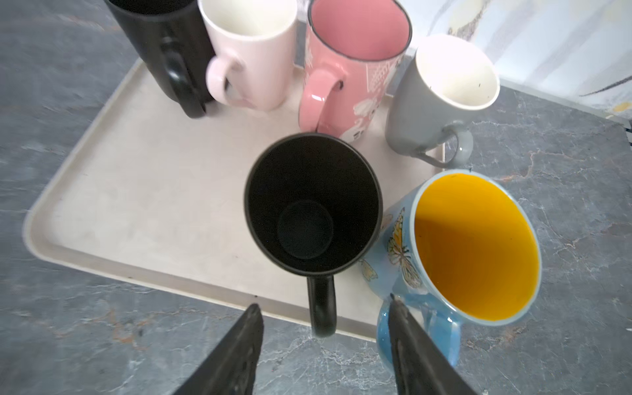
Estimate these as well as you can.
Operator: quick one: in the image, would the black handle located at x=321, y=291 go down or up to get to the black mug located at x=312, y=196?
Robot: Up
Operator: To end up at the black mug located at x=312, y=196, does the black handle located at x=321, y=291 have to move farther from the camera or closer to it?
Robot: Farther
